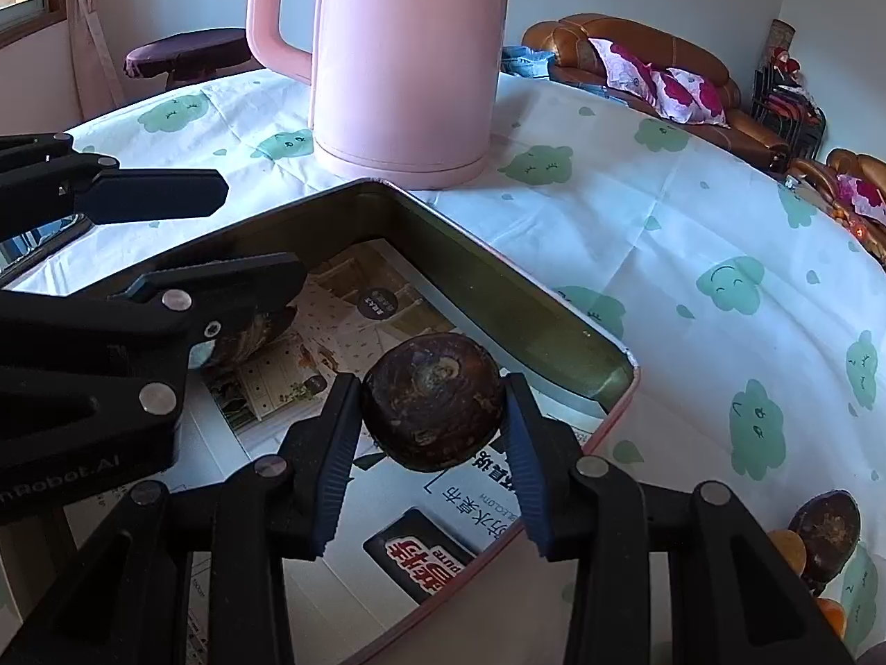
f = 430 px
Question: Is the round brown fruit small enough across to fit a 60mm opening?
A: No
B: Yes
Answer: B

